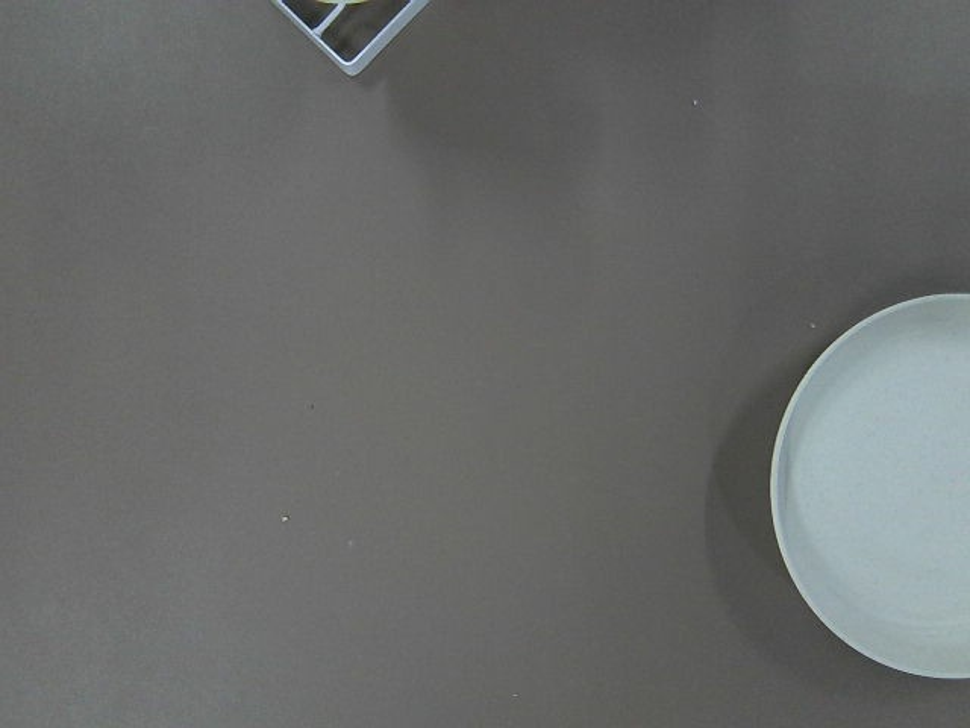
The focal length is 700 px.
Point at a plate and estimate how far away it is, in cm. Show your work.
Position in the image: (870, 466)
Edges: (870, 317), (870, 657)
Apparent size = 657 - 317 = 340 px
Actual size ~ 18.3 cm
Depth = focal length * actual size / apparent size = 700 * 18.3 / 340 = 37.7 cm
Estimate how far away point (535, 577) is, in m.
0.388
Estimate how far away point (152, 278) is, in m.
0.383
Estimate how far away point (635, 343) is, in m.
0.388
